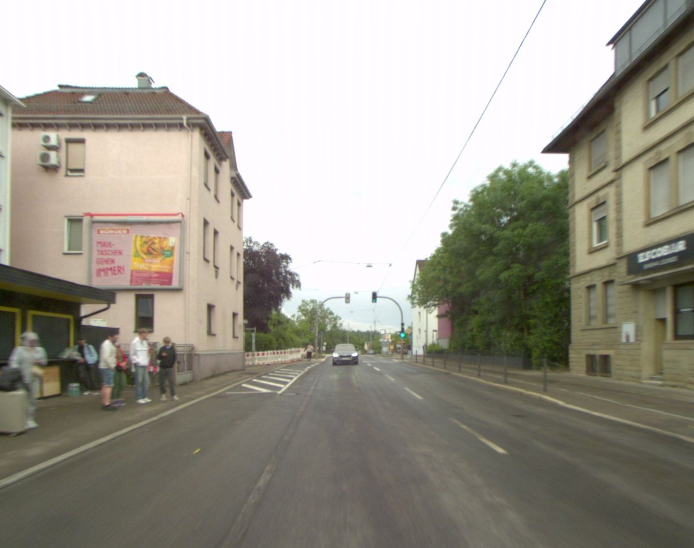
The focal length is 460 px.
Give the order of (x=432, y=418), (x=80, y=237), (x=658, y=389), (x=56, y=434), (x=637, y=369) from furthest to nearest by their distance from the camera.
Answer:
(x=80, y=237), (x=637, y=369), (x=658, y=389), (x=432, y=418), (x=56, y=434)

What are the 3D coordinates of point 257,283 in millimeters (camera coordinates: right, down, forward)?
(-7462, 939, 37837)

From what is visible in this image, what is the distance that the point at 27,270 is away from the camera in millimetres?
18363

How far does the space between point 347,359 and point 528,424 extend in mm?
22905

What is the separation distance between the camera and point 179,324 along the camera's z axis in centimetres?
1817

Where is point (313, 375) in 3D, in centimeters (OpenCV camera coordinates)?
(-166, 496, 2159)

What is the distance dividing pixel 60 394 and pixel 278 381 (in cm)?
839

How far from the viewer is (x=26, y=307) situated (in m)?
11.1

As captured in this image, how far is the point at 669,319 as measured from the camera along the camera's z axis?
14.5m

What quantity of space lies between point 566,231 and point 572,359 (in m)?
6.39

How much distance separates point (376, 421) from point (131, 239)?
14.1 m

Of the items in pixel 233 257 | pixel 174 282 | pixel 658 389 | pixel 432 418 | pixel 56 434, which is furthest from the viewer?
pixel 233 257

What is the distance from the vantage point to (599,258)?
19312 millimetres

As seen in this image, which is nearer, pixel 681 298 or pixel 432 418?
pixel 432 418

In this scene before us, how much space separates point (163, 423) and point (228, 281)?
14.5 m

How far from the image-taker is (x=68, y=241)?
19625 millimetres

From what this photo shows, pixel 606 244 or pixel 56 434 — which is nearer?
pixel 56 434

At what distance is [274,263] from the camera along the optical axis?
135 feet

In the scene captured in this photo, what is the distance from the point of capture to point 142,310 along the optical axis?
2226 cm

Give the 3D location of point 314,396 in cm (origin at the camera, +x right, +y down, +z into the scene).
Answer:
(-103, 376, 1346)

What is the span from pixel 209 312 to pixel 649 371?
1750 cm

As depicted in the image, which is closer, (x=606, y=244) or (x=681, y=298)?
(x=681, y=298)

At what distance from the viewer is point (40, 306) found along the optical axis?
38.2 ft
